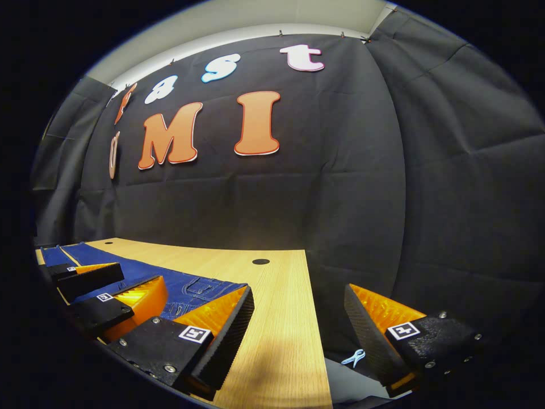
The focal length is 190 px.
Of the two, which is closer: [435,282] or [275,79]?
[435,282]

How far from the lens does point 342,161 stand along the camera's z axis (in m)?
0.578

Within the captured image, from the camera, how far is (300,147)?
1.991ft

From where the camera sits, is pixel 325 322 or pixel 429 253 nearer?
pixel 429 253

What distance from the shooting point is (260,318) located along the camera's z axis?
0.751 ft

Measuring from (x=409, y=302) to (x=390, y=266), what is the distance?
16.4cm

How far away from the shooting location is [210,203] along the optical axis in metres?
0.665

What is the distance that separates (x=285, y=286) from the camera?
1.148 ft

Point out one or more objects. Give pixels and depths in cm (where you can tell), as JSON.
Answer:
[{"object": "small pale blue clip", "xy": [353, 358]}, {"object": "jeans", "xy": [187, 287], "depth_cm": 32.1}, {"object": "table", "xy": [276, 341], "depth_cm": 17.0}]

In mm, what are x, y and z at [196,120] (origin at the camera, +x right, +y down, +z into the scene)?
(-323, -389, 627)

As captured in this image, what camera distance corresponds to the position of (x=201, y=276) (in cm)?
40.7

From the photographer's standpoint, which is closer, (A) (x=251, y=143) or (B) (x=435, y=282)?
(B) (x=435, y=282)

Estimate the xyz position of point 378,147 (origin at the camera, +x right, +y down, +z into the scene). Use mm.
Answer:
(342, -217, 496)

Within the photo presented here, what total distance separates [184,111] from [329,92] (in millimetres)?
606

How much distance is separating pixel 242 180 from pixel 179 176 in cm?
27.3

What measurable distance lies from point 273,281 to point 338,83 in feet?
2.704

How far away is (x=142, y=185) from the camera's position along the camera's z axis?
27.01 inches

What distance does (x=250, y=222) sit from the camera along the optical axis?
66.0cm
